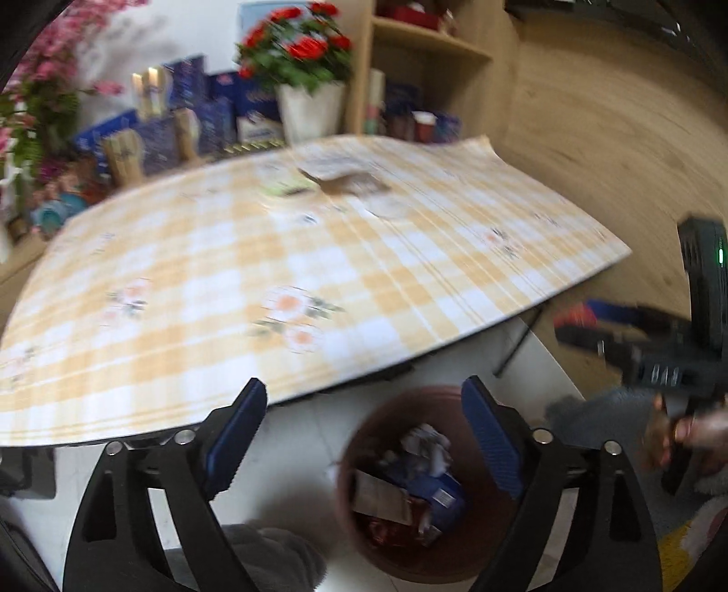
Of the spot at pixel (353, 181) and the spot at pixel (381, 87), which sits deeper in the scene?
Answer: spot at pixel (381, 87)
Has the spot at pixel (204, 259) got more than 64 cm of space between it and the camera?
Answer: no
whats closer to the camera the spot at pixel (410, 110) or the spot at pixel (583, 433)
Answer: spot at pixel (583, 433)
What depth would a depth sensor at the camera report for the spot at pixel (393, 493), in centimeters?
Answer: 33.5
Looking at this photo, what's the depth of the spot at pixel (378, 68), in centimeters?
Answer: 74.6
